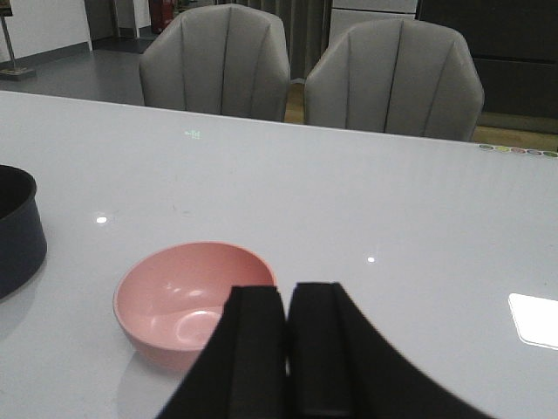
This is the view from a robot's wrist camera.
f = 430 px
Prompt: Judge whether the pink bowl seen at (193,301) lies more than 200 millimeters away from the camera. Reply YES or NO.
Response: YES.

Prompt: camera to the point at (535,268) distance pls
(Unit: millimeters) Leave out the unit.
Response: 499

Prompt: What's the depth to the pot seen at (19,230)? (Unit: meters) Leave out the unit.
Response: 0.412

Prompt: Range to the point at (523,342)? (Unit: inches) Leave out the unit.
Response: 15.8

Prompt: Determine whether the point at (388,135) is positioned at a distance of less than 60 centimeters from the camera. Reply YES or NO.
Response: NO.

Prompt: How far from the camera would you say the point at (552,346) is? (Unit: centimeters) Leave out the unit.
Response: 39.8

